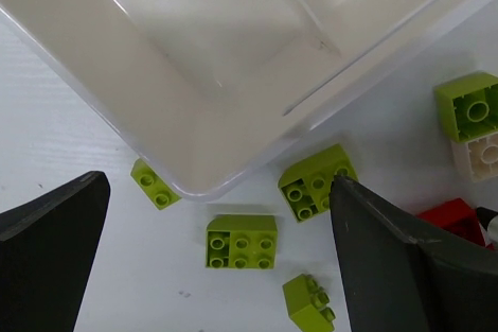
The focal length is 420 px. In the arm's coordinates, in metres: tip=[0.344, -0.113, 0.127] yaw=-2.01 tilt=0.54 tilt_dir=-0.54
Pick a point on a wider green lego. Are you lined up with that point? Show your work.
Wider green lego: pixel (305, 184)
Going straight down, the gripper lands at: (211, 105)
Gap right in the picture ≈ 0.059 m
Gap up in the picture ≈ -0.050 m
Picture right, in the arm's axes = (cos(yaw), sin(yaw)) = (cos(-2.01), sin(-2.01)) = (-0.425, -0.905)
Picture up, in the arm's axes = (-sin(yaw), cos(yaw)) = (0.905, -0.425)
Move = gap right · picture right + gap up · picture up = 0.059 · (-0.425, -0.905) + (-0.050) · (0.905, -0.425) = (-0.070, -0.032) m
New position = tip + move = (0.344, -0.113) + (-0.070, -0.032) = (0.274, -0.145) m
Distance to move = √((-0.070)² + (-0.032)²) = 0.077 m
Lined up (within 0.02 m)? 0.077 ≥ 0.02, so no
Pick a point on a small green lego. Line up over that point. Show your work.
Small green lego: pixel (242, 240)
Going straight down, the gripper lands at: (211, 105)
Gap right in the picture ≈ 0.019 m
Gap up in the picture ≈ -0.088 m
Picture right, in the arm's axes = (cos(yaw), sin(yaw)) = (cos(-2.01), sin(-2.01)) = (-0.425, -0.905)
Picture up, in the arm's axes = (-sin(yaw), cos(yaw)) = (0.905, -0.425)
Move = gap right · picture right + gap up · picture up = 0.019 · (-0.425, -0.905) + (-0.088) · (0.905, -0.425) = (-0.088, 0.020) m
New position = tip + move = (0.344, -0.113) + (-0.088, 0.020) = (0.256, -0.093) m
Distance to move = √((-0.088)² + 0.020²) = 0.090 m
Lined up before the move (within 0.02 m)? 0.090 ≥ 0.02, so no
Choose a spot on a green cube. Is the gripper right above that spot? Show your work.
Green cube: pixel (154, 187)
Going straight down, the gripper lands at: (211, 105)
Gap right in the picture ≈ -0.036 m
Gap up in the picture ≈ -0.050 m
Picture right, in the arm's axes = (cos(yaw), sin(yaw)) = (cos(-2.01), sin(-2.01)) = (-0.425, -0.905)
Picture up, in the arm's axes = (-sin(yaw), cos(yaw)) = (0.905, -0.425)
Move = gap right · picture right + gap up · picture up = -0.036 · (-0.425, -0.905) + (-0.050) · (0.905, -0.425) = (-0.030, 0.054) m
New position = tip + move = (0.344, -0.113) + (-0.030, 0.054) = (0.314, -0.059) m
Distance to move = √((-0.030)² + 0.054²) = 0.062 m
Lined up (within 0.02 m)? 0.062 ≥ 0.02, so no
